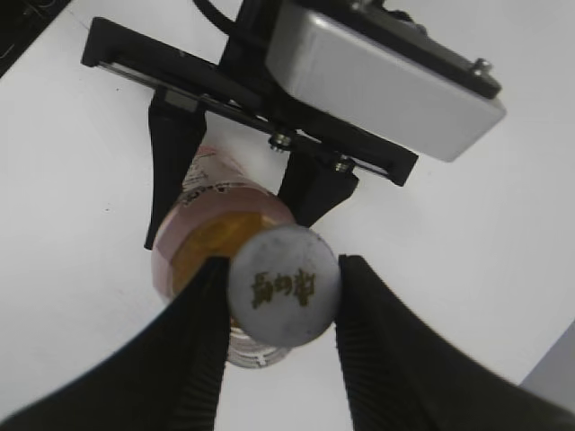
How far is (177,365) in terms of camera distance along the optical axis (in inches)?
2.86

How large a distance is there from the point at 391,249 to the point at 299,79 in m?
0.30

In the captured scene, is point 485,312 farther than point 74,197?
Yes

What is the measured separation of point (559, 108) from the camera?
1.387 feet

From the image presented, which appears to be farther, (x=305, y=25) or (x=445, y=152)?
(x=445, y=152)

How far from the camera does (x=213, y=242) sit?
15.0cm

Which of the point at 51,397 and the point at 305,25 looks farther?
the point at 305,25

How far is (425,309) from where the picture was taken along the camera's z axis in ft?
1.36

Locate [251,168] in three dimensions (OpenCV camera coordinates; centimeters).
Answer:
(-2.9, -2.3, 33.6)

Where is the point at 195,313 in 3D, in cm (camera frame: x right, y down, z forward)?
(-1.9, 2.3, 8.9)

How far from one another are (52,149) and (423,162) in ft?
0.95

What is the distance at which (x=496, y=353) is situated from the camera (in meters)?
0.46

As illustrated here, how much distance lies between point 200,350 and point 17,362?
300 millimetres

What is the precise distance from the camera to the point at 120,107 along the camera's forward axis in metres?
0.31

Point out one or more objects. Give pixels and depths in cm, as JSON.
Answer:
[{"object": "cap", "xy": [283, 285], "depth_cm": 10.1}, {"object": "bottle", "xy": [203, 239], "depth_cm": 15.0}]

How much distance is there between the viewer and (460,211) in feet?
1.34

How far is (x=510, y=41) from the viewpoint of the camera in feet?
1.29

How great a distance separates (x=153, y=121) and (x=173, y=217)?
1.50 inches
